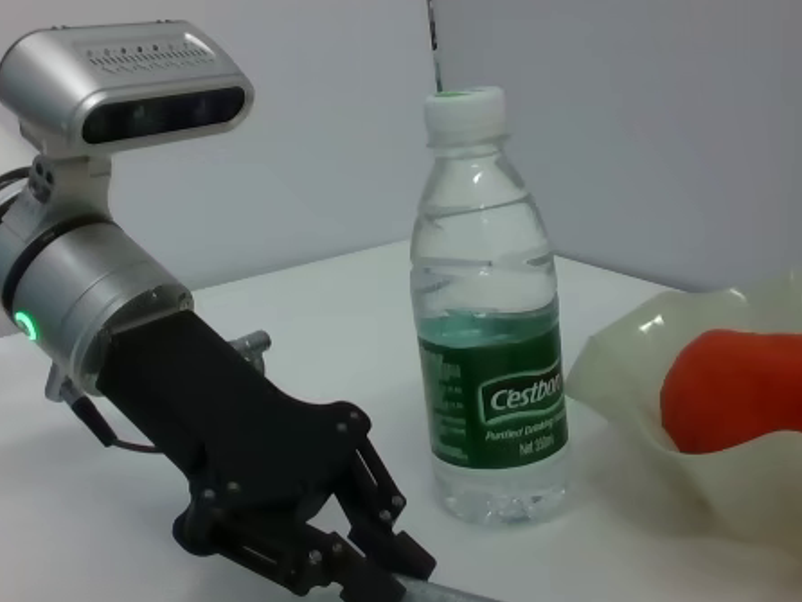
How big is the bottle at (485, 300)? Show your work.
Actual span ≈ 17.4 cm
Edges: (469, 91), (502, 521)
Span in the image = √((502 - 469)² + (521 - 91)²) = 431 px
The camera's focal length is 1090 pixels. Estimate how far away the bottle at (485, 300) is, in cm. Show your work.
Distance = focal length × actual span / span in the image = 1090 × 17.4 / 431 = 44.0 cm
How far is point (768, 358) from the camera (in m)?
0.43
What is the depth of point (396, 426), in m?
0.57
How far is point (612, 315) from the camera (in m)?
0.71
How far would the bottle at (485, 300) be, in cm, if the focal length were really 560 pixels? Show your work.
Distance = focal length × actual span / span in the image = 560 × 17.4 / 431 = 22.6 cm
